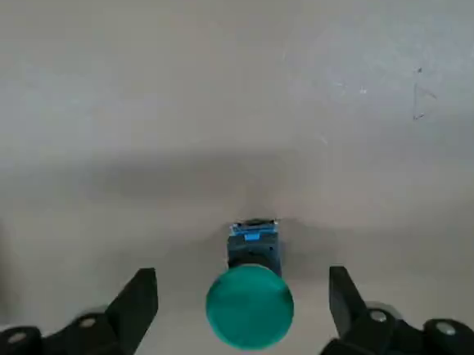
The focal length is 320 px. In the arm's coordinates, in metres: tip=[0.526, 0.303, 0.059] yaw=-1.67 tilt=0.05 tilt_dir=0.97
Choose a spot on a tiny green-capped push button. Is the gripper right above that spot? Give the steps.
Tiny green-capped push button: pixel (250, 303)
Where the gripper would land: (245, 271)
Gap right in the picture ≈ 0.004 m
Gap up in the picture ≈ -0.004 m
Picture right, in the arm's axes = (cos(yaw), sin(yaw)) = (cos(-1.67), sin(-1.67)) = (-0.099, -0.995)
Picture up, in the arm's axes = (-sin(yaw), cos(yaw)) = (0.995, -0.099)
Move = gap right × picture right + gap up × picture up = 0.004 × (-0.099, -0.995) + (-0.004) × (0.995, -0.099) = (-0.004, -0.004) m
New position = tip + move = (0.526, 0.303) + (-0.004, -0.004) = (0.522, 0.299) m
Distance to move = √((-0.004)² + (-0.004)²) = 0.006 m
Lined up (within 0.02 m)? 0.006 < 0.02, so yes
